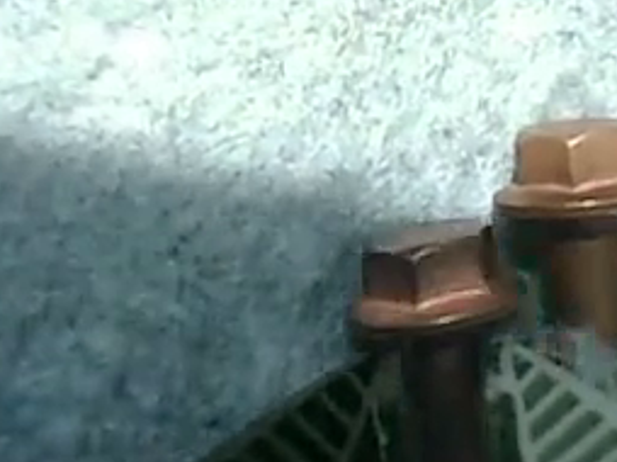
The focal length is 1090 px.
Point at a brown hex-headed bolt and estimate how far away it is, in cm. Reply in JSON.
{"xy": [576, 190], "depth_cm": 12.0}
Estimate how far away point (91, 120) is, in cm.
12.3
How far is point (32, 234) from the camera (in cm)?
12.2
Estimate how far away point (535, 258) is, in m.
0.123
